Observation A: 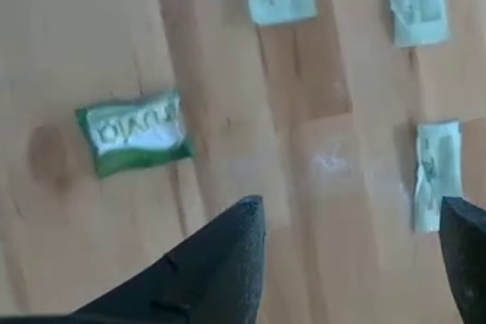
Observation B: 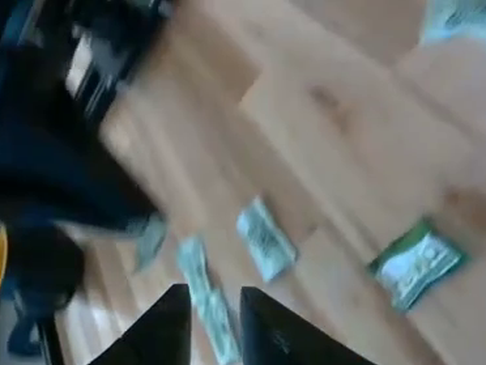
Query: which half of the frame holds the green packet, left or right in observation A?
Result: left
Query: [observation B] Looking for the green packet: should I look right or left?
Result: right
